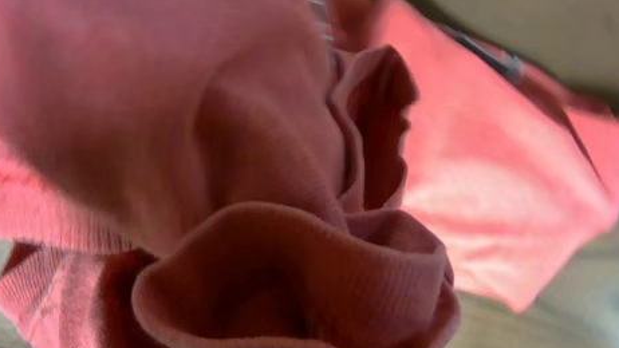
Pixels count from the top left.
By how much does the camera's distance to point (528, 323) exceed its distance to point (554, 98)?
Options: 7.1 cm | 3.6 cm | 1.8 cm
Answer: 7.1 cm
Need depth of point (501, 7) from the camera.
Options: 13.5 cm | 25.6 cm | 3.7 cm | 7.1 cm
Answer: 25.6 cm
Give me the range from the camera to point (441, 98).
Options: 91.2 cm | 13.9 cm | 26.1 cm | 48.8 cm
Answer: 26.1 cm
Point (441, 98) and point (567, 114): distance?
Options: 8.5 cm | 6.1 cm | 4.3 cm | 12.0 cm
Answer: 8.5 cm
Please tell me the depth of point (567, 114) as seen from the camera.
Options: 26.9 cm | 4.2 cm | 14.5 cm | 7.8 cm
Answer: 26.9 cm
